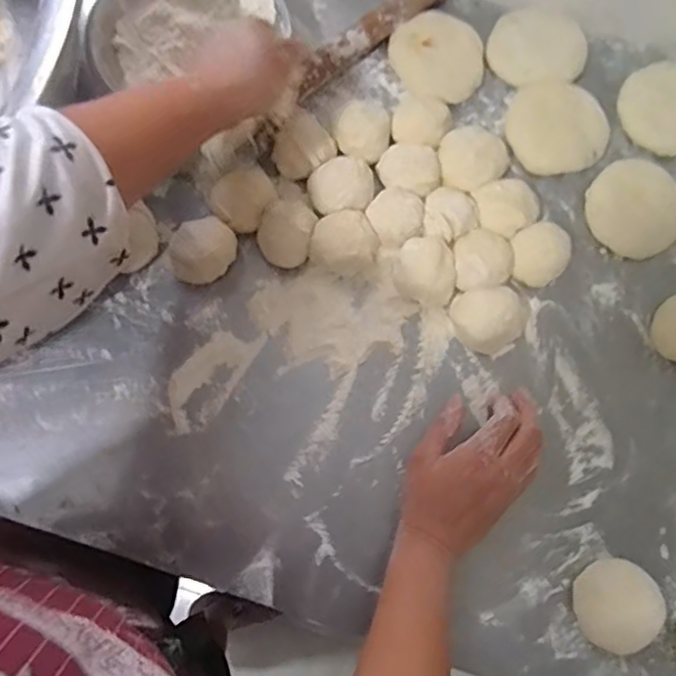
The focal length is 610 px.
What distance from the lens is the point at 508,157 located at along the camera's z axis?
1.824ft

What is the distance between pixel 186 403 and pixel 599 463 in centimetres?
35.2

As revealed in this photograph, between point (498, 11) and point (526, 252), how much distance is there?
0.881 feet

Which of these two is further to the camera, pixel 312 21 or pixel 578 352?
pixel 312 21

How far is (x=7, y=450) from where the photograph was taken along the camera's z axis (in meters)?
0.518

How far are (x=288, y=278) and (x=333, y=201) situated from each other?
80mm

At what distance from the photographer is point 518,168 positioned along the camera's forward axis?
1.825 ft

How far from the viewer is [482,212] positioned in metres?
0.541

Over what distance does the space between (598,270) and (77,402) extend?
0.470m

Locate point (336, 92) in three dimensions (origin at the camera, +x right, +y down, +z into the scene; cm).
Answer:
(-0.1, -23.9, 59.1)

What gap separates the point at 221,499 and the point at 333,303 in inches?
7.49

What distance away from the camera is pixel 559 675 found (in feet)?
1.523

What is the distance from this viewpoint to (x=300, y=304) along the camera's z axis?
540 mm

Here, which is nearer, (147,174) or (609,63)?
(147,174)

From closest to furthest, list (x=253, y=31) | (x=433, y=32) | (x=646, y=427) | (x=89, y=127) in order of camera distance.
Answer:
(x=89, y=127), (x=253, y=31), (x=646, y=427), (x=433, y=32)

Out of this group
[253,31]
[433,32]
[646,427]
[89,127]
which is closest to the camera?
[89,127]

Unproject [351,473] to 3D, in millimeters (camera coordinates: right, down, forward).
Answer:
(12, 113, 502)

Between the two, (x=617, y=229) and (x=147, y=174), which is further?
(x=617, y=229)

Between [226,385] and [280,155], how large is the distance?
21.0cm

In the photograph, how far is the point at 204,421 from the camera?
52.1 cm

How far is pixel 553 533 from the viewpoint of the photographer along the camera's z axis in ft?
1.598

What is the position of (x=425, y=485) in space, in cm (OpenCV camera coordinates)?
(6.7, 11.2, 45.5)

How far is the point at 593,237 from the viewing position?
0.542 m
